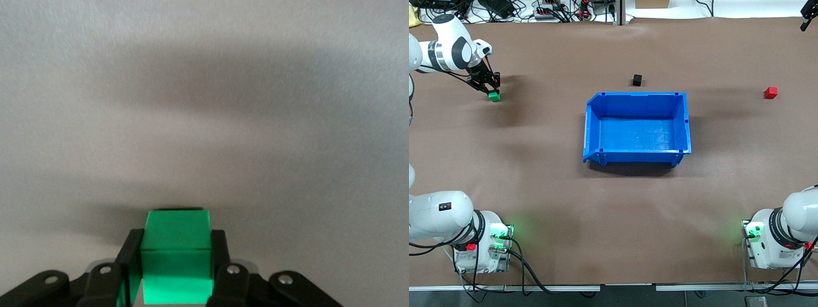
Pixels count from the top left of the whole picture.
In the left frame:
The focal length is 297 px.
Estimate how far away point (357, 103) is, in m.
0.156
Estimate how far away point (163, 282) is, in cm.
14.1
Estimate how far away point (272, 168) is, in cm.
16.7
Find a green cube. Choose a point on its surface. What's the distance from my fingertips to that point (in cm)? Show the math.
Where the fingertips would meet: pixel (177, 259), depth ~ 16.4 cm
Green cube: pixel (172, 260), depth ~ 13.8 cm
Ahead = object depth - fingertip depth = 13.8 - 16.4 = -2.6 cm
Right of the fingertips ~ -0.1 cm
Down from the fingertips ~ -1.0 cm
Distance = sqrt(ahead**2 + right**2 + down**2) = sqrt((-2.6)**2 + (-0.1)**2 + (-1.0)**2) = 2.8 cm
